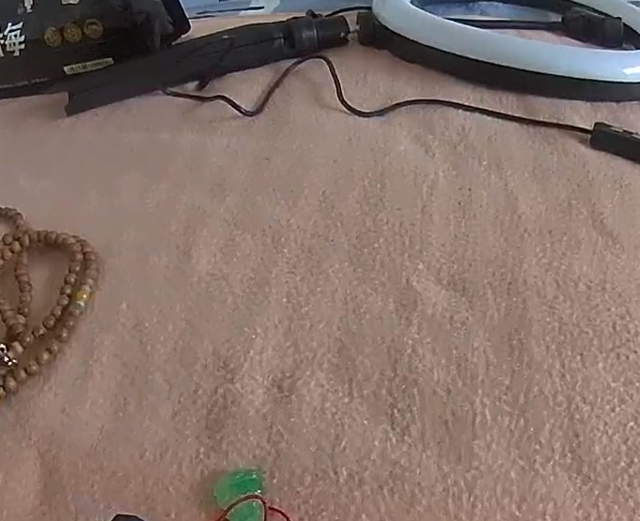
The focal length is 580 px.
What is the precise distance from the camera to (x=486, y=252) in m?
0.250

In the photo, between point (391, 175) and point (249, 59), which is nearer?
point (391, 175)

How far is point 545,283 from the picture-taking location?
233mm

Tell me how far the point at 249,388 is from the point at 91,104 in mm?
280

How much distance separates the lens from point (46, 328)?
0.237m

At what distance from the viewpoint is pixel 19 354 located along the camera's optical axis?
0.229 m

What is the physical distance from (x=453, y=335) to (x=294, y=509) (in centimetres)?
9.1

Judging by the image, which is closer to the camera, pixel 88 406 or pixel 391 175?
pixel 88 406

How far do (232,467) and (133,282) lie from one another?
10.8 centimetres

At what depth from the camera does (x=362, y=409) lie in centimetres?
19.9

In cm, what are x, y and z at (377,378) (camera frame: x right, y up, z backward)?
(2.1, -4.3, -20.8)

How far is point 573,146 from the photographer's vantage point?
1.008ft

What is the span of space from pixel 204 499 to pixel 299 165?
0.606 feet

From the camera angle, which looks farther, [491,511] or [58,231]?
[58,231]

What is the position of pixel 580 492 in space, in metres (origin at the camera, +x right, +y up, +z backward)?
(0.086, -0.076, -0.167)

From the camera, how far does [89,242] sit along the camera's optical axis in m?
0.284

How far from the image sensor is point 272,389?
0.685ft
